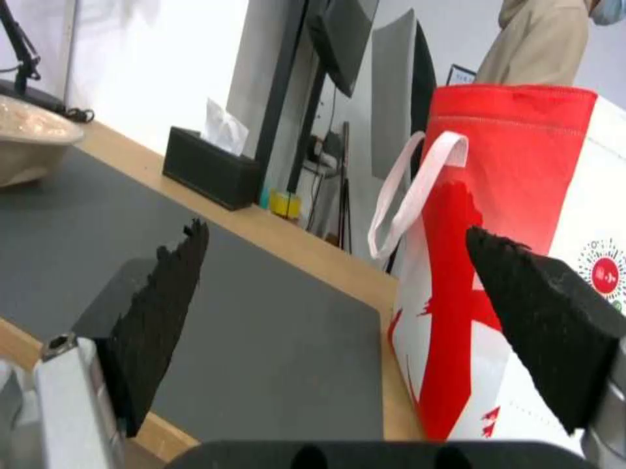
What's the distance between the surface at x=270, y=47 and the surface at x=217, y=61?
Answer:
Around 225 mm
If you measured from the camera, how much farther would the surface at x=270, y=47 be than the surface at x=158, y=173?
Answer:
Around 258 mm
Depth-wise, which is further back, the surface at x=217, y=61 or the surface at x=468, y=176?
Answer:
The surface at x=217, y=61
